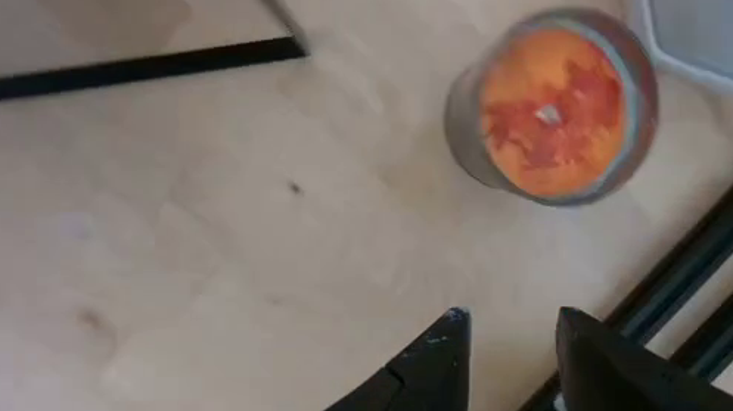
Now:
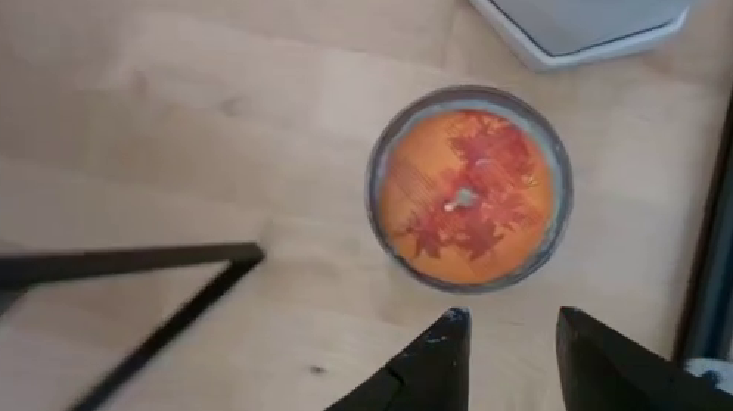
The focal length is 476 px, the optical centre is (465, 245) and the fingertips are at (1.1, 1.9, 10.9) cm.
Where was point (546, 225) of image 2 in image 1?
[595, 178]
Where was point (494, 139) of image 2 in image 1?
[599, 83]
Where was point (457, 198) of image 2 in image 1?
[543, 111]
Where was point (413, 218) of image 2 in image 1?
[499, 104]
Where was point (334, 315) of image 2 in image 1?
[338, 148]
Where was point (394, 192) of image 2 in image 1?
[497, 73]
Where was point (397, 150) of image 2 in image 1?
[523, 40]
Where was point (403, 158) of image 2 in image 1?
[521, 50]
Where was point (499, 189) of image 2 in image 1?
[578, 126]
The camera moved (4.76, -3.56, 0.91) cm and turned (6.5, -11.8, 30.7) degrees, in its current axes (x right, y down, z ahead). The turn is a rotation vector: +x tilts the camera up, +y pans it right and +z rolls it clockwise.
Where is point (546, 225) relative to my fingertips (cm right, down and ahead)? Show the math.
In image 1: (595, 178)
Lens distortion: small
Corrected for the turn = (595, 178) rotated by (-6.5, 11.8, -30.7) degrees = (657, 141)
Disparity in x = 657 - 546 = 111 px
Pixels from centre = 657 - 465 = 192 px
Depth = (focal length × move right - pixels from centre × move ahead) / disparity = (476 × 4.76 - 192 × 0.91) / 111 = (2265.76 - 174.72) / 111 = 2091.04 / 111 = 18.8 cm
Right of the camera = (x - centre x) × depth / focal length = (546 - 465) × 18.8 / 476 = 3.2 cm
Down from the camera = (y - centre y) × depth / focal length = (225 - 245) × 18.8 / 476 = -0.8 cm
From the fingertips = (right, down, depth) - fingertips = (3.2, -0.8, 18.8) - (1.1, 1.9, 10.9) = (2.1, -2.7, 7.9) cm
Between the fingers? no
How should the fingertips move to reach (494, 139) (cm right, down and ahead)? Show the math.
In image 1: (599, 83)
Lens distortion: small
Corrected for the turn = (599, 83) rotated by (-6.5, 11.8, -30.7) degrees = (607, 59)
Disparity in x = 607 - 494 = 113 px
Pixels from centre = 607 - 465 = 142 px
Depth = (focal length × move right - pixels from centre × move ahead) / disparity = (476 × 4.76 - 142 × 0.91) / 113 = (2265.76 - 129.22) / 113 = 2136.54 / 113 = 18.9 cm
Right of the camera = (x - centre x) × depth / focal length = (494 - 465) × 18.9 / 476 = 1.2 cm
Down from the camera = (y - centre y) × depth / focal length = (139 - 245) × 18.9 / 476 = -4.2 cm
From the fingertips = (right, down, depth) - fingertips = (1.2, -4.2, 18.9) - (1.1, 1.9, 10.9) = (0.1, -6.1, 8.0) cm
Between the fingers? no
